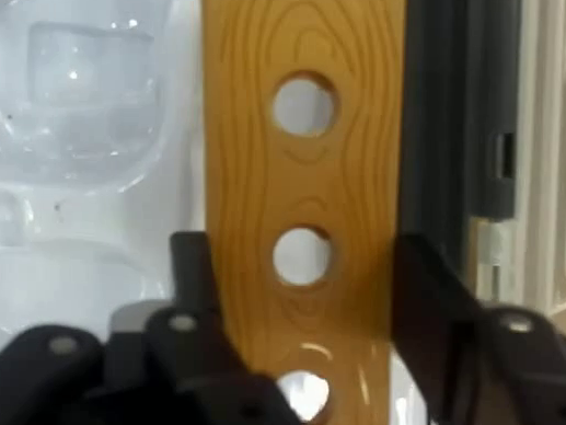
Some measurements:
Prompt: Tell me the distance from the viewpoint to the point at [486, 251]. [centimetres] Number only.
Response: 20.8

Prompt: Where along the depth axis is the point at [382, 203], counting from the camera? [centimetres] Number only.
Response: 16.7

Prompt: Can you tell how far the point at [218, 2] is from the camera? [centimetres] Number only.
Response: 15.4

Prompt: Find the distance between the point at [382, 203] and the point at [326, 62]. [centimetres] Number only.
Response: 3.1

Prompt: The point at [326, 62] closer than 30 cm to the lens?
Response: Yep

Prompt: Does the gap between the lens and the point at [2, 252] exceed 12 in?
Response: Nope

